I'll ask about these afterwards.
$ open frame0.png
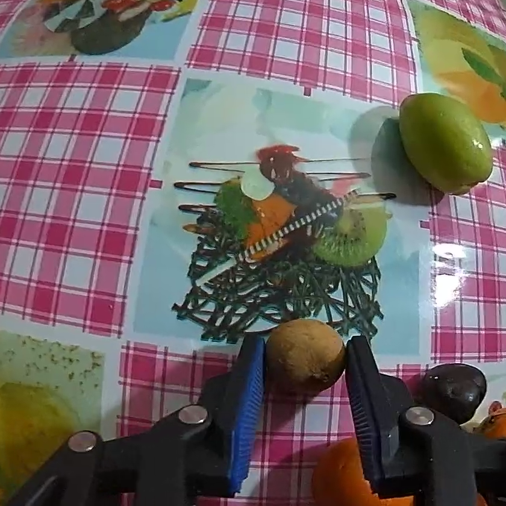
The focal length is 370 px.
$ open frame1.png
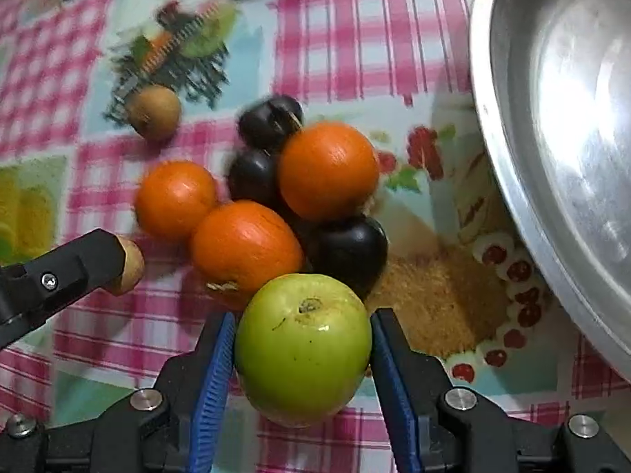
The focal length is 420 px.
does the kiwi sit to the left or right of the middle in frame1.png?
Left.
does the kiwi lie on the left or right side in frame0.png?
Right.
